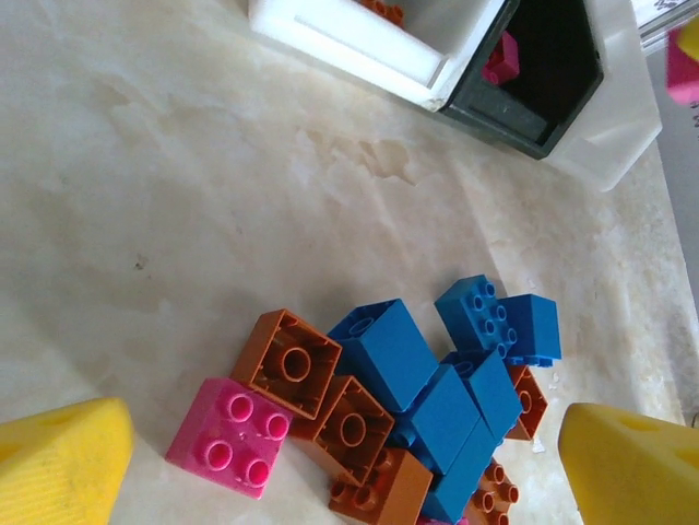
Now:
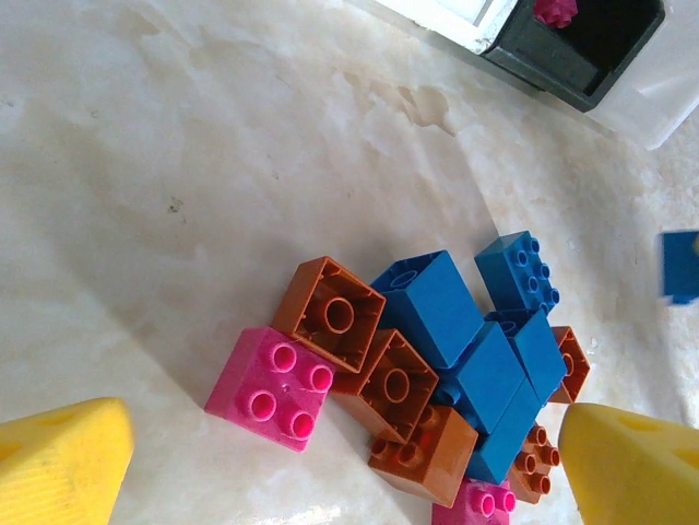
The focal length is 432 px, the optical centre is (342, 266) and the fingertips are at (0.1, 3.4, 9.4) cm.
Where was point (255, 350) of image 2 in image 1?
[214, 401]
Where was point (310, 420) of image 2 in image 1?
[266, 467]
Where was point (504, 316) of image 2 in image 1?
[462, 357]
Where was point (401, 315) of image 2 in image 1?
[356, 362]
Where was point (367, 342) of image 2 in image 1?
[323, 390]
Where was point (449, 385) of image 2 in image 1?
[404, 428]
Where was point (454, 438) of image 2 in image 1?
[408, 479]
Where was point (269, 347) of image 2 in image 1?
[226, 397]
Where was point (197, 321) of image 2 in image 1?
[160, 371]
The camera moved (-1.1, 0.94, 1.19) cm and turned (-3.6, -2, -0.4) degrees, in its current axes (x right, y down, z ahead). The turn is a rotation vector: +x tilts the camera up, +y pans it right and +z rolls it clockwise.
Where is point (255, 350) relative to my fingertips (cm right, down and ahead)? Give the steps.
In image 1: (214, 401)
Lens distortion: small
Without the rotation = (214, 401) rotated by (3.6, 2, 0.4) degrees = (231, 370)
Parallax in x = 231 - 255 = -24 px
Pixels from centre = 231 - 342 = -111 px
Depth = (focal length * move right - pixels from centre * move ahead) / parallax = (432 * (-1.1) - (-111) * 1.19) / (-24) = (-475.2 - (-132.09)) / (-24) = -343.11 / (-24) = 14.3 cm
Right of the camera = (x - centre x) * depth / focal length = (255 - 342) * 14.3 / 432 = -2.9 cm
Down from the camera = (y - centre y) * depth / focal length = (350 - 266) * 14.3 / 432 = 2.8 cm
Offset = (right, down, depth) - fingertips = (-2.9, 2.8, 14.3) - (0.1, 3.4, 9.4) = (-3.0, -0.6, 4.9) cm
Would closing now pinch that exact spot? no
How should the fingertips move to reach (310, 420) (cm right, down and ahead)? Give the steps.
In image 1: (266, 467)
Lens distortion: small
Without the rotation = (266, 467) rotated by (3.6, 2, 0.4) degrees = (282, 433)
Parallax in x = 282 - 310 = -28 px
Pixels from centre = 282 - 342 = -60 px
Depth = (focal length * move right - pixels from centre * move ahead) / parallax = (432 * (-1.1) - (-60) * 1.19) / (-28) = (-475.2 - (-71.4)) / (-28) = -403.8 / (-28) = 14.4 cm
Right of the camera = (x - centre x) * depth / focal length = (310 - 342) * 14.4 / 432 = -1.1 cm
Down from the camera = (y - centre y) * depth / focal length = (420 - 266) * 14.4 / 432 = 5.1 cm
Offset = (right, down, depth) - fingertips = (-1.1, 5.1, 14.4) - (0.1, 3.4, 9.4) = (-1.2, 1.7, 5.0) cm
Would closing now pinch that exact spot? no
